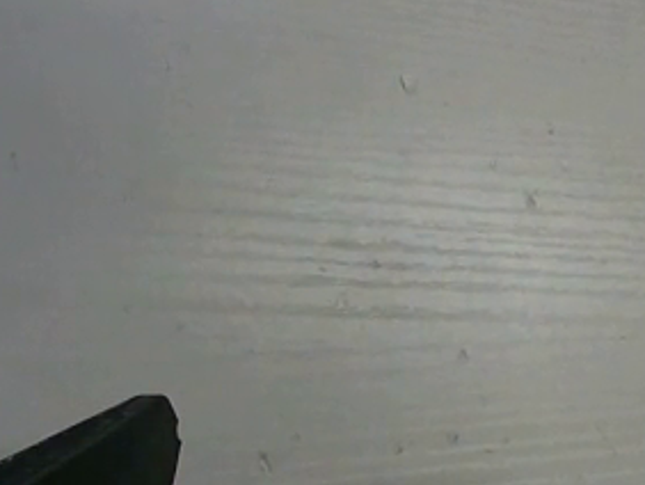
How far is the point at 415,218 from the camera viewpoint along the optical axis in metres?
0.21

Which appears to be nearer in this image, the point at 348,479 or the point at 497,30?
the point at 348,479

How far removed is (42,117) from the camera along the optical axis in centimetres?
20.1

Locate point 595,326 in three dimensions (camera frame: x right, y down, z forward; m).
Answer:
(0.068, 0.021, 0.215)

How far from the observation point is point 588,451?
0.687 ft

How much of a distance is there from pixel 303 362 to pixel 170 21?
3.16 inches

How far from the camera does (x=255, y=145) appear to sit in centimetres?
20.8

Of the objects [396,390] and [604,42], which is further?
[604,42]

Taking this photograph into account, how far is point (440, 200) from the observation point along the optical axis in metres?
0.21

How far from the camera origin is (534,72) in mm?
225

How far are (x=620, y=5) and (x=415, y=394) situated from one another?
0.386 feet

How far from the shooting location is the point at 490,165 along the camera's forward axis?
0.22m

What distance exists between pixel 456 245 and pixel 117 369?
80 mm

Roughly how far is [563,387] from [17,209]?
127mm

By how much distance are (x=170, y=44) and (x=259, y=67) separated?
1.9 cm

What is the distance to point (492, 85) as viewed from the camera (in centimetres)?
22.2

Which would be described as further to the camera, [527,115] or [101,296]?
[527,115]

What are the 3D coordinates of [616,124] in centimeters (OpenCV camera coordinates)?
(7.6, -3.1, 22.7)

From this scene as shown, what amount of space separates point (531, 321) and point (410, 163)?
0.05m

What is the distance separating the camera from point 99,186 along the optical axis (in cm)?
20.0

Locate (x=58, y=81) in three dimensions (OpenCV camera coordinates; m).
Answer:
(-0.054, -0.033, 0.203)
